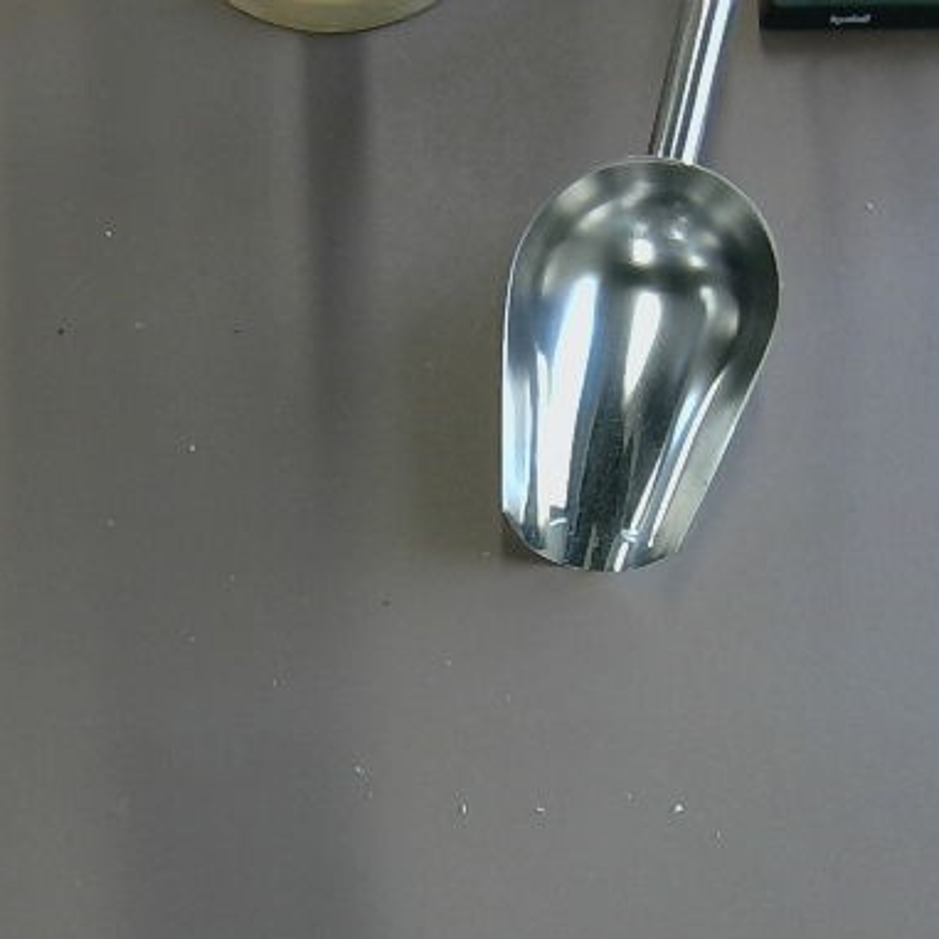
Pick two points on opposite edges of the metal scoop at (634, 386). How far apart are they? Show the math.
Real size ~ 17.4 cm
Edge pixels: (616, 569), (664, 86)
Apparent size = sqrt((664 - 616)**2 + (569 - 86)**2) = 485 px
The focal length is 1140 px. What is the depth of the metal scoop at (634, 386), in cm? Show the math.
Distance = focal length * real size / apparent size = 1140 * 17.4 / 485 = 40.9 cm
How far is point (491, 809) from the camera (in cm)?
43.1
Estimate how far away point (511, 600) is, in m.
0.436
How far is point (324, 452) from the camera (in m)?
0.442
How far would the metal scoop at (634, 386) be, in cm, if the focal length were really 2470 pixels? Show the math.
Distance = focal length * real size / apparent size = 2470 * 17.4 / 485 = 88.6 cm
